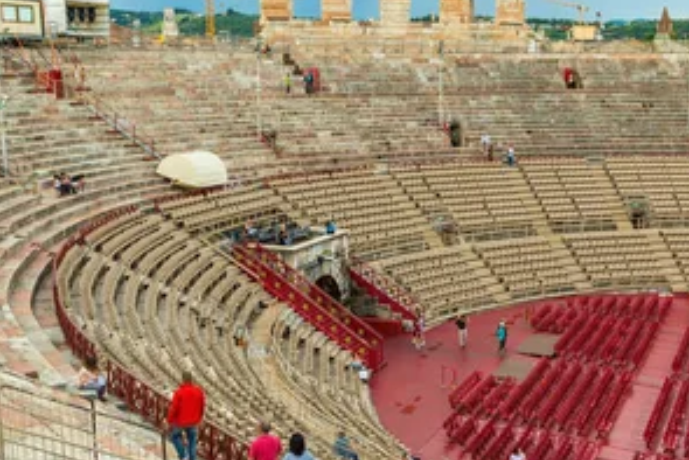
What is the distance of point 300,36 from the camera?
1648 inches

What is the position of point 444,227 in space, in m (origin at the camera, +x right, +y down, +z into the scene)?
(3.68, -0.09, 30.49)

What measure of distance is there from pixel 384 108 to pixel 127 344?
24.5m

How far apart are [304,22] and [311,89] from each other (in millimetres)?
5852

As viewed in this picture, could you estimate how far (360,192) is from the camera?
30.7 meters

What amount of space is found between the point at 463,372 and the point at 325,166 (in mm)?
12504

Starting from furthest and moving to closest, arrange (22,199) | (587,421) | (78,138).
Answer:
(78,138) > (22,199) > (587,421)

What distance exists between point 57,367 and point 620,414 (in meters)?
12.4

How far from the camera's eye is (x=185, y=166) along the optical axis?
26263 millimetres

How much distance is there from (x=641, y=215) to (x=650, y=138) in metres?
5.97

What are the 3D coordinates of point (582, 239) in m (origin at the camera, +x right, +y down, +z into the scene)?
(9.05, 0.37, 31.16)

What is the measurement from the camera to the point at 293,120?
1382 inches

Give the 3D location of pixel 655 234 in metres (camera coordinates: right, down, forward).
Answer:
(12.02, 0.20, 31.36)

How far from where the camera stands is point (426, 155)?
34.8 meters

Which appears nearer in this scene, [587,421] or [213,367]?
[213,367]

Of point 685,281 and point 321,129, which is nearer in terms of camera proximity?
point 685,281

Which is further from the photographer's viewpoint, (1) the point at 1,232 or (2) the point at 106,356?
(1) the point at 1,232

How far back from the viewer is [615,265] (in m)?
30.1

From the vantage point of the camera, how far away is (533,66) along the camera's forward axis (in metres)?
41.9

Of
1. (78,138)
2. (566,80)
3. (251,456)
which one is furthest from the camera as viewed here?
(566,80)

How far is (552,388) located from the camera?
2055 cm

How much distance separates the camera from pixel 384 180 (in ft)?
104

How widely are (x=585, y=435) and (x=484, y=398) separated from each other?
2.69 m
